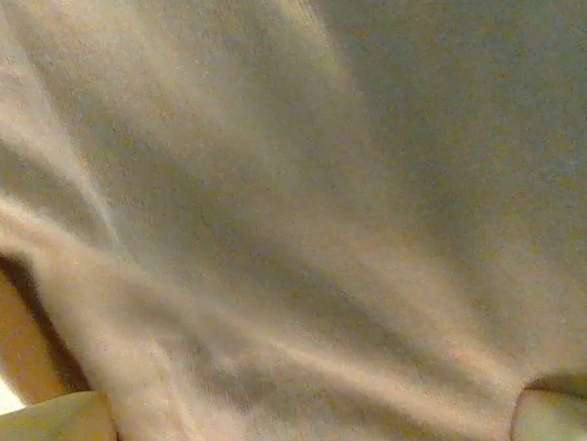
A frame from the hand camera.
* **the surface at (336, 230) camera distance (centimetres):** 9
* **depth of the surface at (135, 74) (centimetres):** 9
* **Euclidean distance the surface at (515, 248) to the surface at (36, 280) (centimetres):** 10
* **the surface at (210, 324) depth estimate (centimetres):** 10
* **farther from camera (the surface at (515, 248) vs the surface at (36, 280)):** surface at (36, 280)
